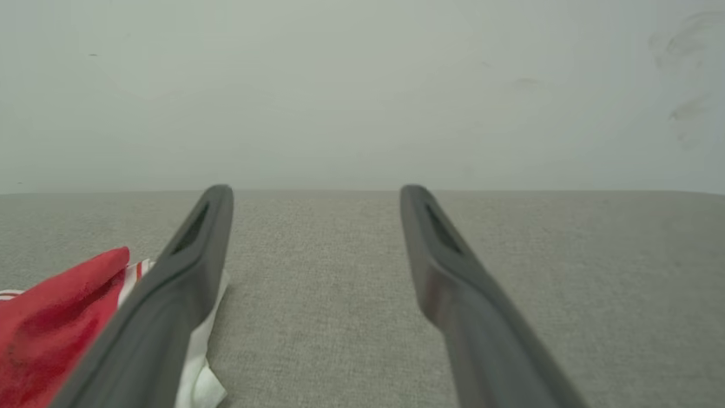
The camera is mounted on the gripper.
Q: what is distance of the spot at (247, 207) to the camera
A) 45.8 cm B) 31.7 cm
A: A)
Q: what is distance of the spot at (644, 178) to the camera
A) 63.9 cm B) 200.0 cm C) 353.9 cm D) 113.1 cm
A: A)
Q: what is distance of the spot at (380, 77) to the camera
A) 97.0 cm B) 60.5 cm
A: B)
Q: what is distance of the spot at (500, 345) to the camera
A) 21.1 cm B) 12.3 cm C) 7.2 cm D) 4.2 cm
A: C)
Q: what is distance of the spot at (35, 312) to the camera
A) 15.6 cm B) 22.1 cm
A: B)
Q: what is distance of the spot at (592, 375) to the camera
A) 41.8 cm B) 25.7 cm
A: B)
